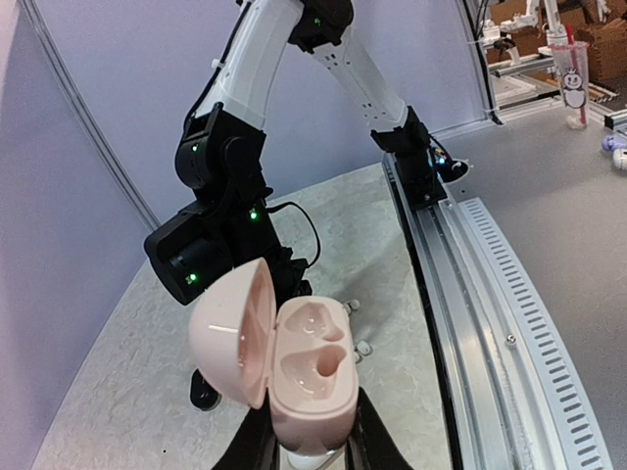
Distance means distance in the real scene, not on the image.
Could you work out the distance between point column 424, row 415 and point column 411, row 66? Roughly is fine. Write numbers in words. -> Twenty-eight inches.
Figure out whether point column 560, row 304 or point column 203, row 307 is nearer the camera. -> Point column 203, row 307.
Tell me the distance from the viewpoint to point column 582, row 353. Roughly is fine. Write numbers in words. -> Nine inches.
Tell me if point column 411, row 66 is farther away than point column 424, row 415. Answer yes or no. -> Yes.
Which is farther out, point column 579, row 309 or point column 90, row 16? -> Point column 90, row 16.
